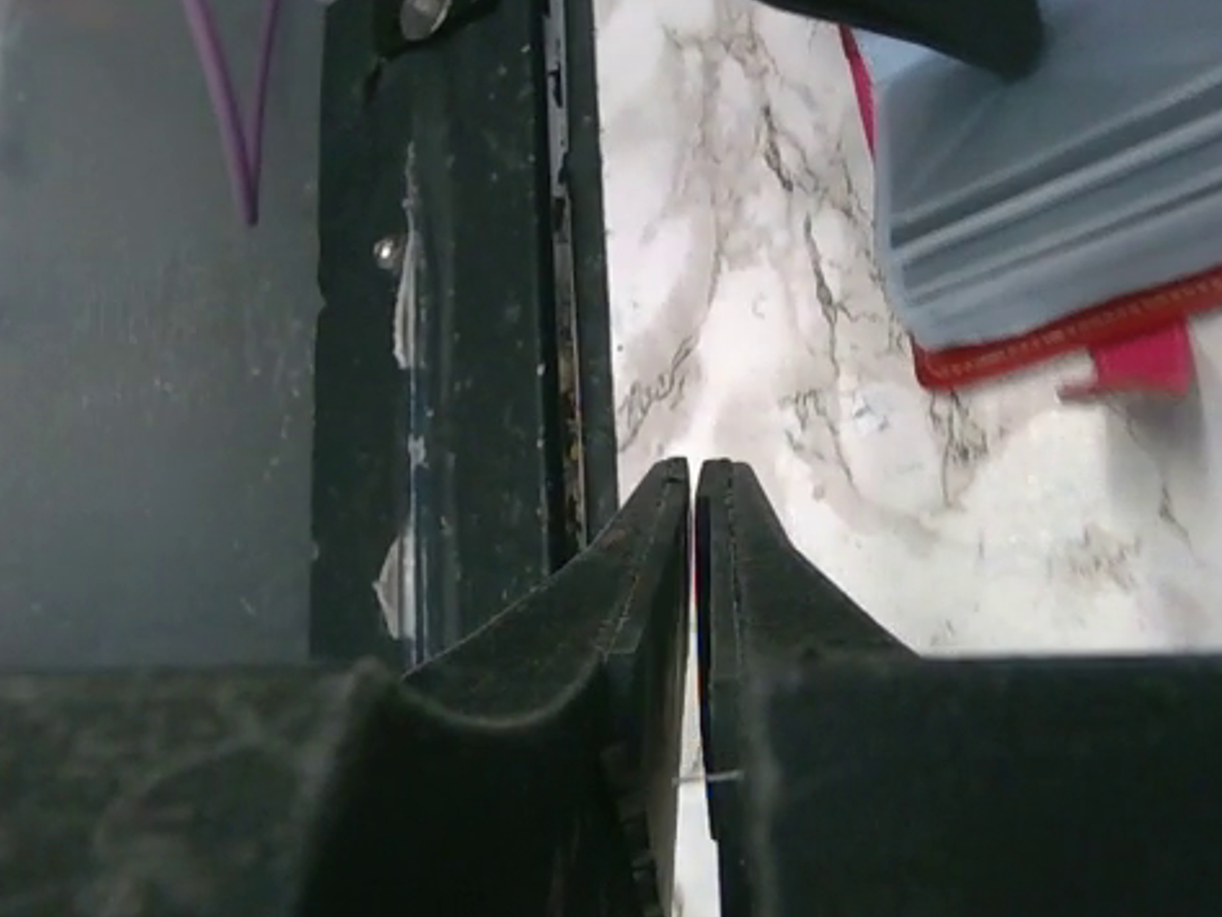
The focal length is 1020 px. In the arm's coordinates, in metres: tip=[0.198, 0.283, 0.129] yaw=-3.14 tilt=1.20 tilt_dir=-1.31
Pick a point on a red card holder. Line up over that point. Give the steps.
Red card holder: at (1114, 329)
Going straight down, the gripper lands at: (986, 531)
Gap right in the image: about 0.036 m
Gap up in the image: about 0.043 m
Image right, in the arm's axes = (cos(yaw), sin(yaw)) = (cos(-3.14), sin(-3.14)) = (-1.000, -0.002)
Image up, in the arm's axes = (-sin(yaw), cos(yaw)) = (0.002, -1.000)
Move = gap right * image right + gap up * image up = 0.036 * (-1.000, -0.002) + 0.043 * (0.002, -1.000) = (-0.036, -0.043) m
New position = tip + move = (0.198, 0.283) + (-0.036, -0.043) = (0.162, 0.240) m
Distance to move = sqrt((-0.036)^2 + (-0.043)^2) = 0.056 m
Lined up already (within 0.02 m)? 0.056 >= 0.02, so no
